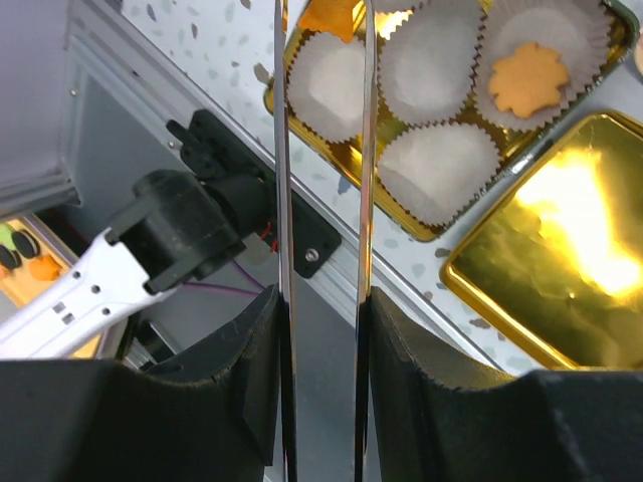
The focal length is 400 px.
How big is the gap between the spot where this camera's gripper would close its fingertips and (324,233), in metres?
0.24

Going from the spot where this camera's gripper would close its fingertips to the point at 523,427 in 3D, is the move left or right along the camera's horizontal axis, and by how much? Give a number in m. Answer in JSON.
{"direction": "right", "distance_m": 0.021}

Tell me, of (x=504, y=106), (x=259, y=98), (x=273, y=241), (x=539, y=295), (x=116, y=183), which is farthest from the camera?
(x=116, y=183)

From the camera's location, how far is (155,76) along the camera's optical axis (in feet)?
1.35

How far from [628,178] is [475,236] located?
10.6cm

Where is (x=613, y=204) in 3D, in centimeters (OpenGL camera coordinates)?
(19.1, 2.9, -26.3)

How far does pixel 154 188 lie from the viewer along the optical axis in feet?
0.93

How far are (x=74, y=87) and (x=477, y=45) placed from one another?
476 mm

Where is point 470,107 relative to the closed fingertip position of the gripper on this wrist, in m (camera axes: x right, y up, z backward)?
(0.094, 0.109, -0.108)

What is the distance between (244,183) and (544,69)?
250 millimetres

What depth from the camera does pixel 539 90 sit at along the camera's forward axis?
238 mm

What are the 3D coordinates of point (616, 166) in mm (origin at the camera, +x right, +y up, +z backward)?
(186, 52, -253)

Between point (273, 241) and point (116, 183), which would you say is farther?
point (116, 183)

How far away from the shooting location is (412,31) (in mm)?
251

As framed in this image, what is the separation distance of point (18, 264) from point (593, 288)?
762mm

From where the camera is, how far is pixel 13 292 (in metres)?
0.67

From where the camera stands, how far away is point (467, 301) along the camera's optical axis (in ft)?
1.11

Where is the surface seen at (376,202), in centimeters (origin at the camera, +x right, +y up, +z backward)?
(3.6, 3.4, -30.4)

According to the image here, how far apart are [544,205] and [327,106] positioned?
0.18 meters

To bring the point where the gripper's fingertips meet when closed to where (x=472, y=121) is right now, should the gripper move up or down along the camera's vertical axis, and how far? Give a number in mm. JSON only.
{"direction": "up", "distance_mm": 102}

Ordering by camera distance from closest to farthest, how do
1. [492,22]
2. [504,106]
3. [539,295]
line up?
[492,22] → [504,106] → [539,295]

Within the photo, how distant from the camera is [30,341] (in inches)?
11.34

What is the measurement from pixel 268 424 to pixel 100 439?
7.8 centimetres

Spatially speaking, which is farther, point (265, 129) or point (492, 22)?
point (265, 129)

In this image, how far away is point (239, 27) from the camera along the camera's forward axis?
342mm

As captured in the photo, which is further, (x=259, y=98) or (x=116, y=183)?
(x=116, y=183)

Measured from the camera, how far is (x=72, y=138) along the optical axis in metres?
0.53
